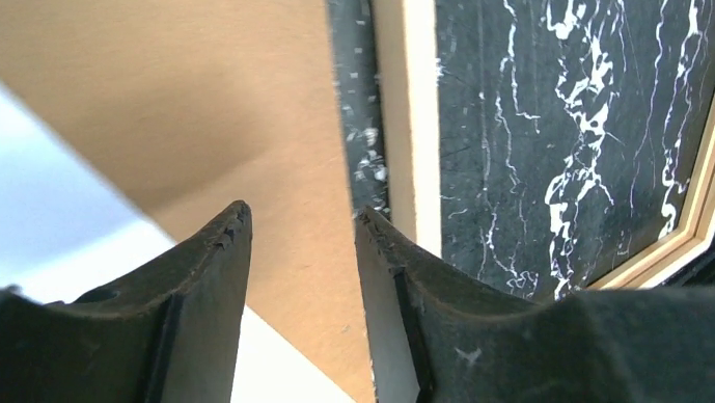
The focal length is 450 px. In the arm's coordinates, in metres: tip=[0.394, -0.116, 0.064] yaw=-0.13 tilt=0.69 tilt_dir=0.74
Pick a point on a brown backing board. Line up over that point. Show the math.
Brown backing board: at (137, 12)
Going straight down, the gripper lands at: (256, 170)
Offset right in the image ~ -0.038 m
Offset up in the image ~ 0.062 m
Image right, in the arm's axes = (cos(yaw), sin(yaw)) = (cos(-0.13), sin(-0.13)) = (0.992, -0.130)
Image up, in the arm's axes = (-sin(yaw), cos(yaw)) = (0.130, 0.992)
Move = offset right * image right + offset up * image up = -0.038 * (0.992, -0.130) + 0.062 * (0.130, 0.992) = (-0.030, 0.066) m
New position = tip + move = (0.394, -0.116) + (-0.030, 0.066) = (0.364, -0.050) m
Distance to move = sqrt((-0.030)**2 + 0.066**2) = 0.072 m
Lined up already (within 0.02 m)? 0.072 >= 0.02, so no
